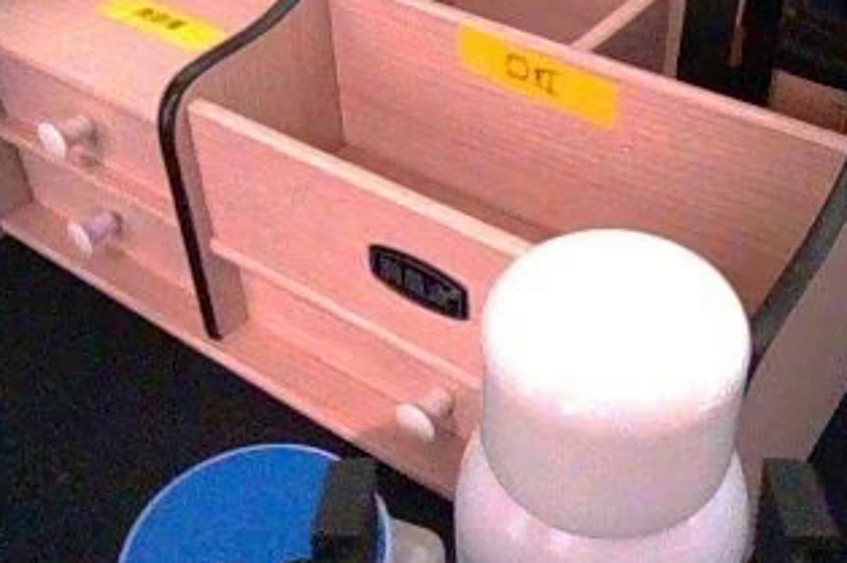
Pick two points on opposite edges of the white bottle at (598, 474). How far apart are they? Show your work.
True size ≈ 4.0 cm
Endpoints: (459, 474), (740, 474)
Size in the image = 740 - 459 = 281 px
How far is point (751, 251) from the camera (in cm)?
26.4
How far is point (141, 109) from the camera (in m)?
0.292
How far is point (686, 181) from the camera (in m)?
0.265
